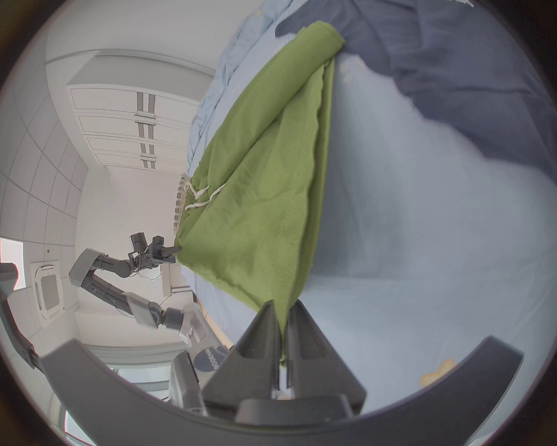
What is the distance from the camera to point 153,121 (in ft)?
3.547

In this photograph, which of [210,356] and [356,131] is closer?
[356,131]

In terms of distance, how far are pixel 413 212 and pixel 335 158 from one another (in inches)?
2.59

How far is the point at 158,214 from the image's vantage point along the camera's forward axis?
221.0 centimetres

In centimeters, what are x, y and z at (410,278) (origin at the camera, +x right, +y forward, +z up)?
(7.1, 6.1, -3.0)

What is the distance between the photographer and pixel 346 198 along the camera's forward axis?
97 millimetres

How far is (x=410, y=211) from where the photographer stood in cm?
6.4

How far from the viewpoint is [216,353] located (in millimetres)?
238

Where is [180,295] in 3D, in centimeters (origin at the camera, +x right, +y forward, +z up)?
(-212.0, 272.4, -156.1)

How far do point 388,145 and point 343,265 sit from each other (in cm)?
8.3

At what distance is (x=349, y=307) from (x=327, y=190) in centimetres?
8.5

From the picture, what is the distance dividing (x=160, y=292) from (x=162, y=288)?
0.458 feet

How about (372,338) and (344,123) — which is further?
(344,123)

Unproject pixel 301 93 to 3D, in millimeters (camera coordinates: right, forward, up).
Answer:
(26, 129, 139)

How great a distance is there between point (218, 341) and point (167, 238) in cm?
285.8

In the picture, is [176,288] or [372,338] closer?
[372,338]

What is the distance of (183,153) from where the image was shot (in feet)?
5.653

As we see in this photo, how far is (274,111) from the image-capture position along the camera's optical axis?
0.144 m

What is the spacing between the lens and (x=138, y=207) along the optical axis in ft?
6.376

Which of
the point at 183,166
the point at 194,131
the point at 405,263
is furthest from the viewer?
the point at 183,166

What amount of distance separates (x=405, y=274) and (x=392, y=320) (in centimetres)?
2.8

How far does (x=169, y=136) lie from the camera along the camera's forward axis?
53.43 inches

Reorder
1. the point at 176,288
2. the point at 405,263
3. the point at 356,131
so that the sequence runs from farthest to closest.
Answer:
the point at 176,288
the point at 356,131
the point at 405,263
